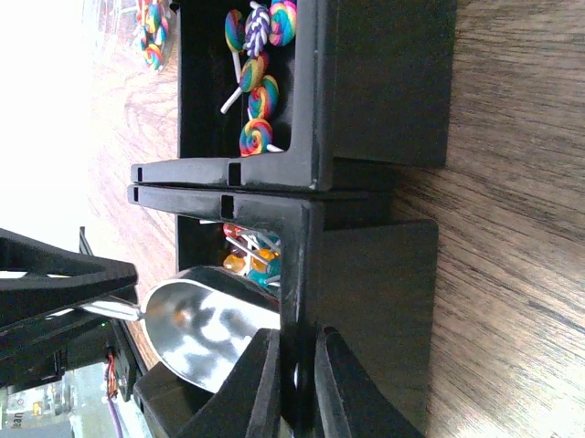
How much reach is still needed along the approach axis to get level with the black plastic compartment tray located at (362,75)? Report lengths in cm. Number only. 3.5
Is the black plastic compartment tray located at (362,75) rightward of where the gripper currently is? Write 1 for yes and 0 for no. 1
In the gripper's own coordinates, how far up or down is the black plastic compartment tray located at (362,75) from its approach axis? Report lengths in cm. up: 6.6
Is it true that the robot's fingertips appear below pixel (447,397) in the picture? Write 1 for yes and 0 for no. 0
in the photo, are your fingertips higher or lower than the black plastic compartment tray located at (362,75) lower
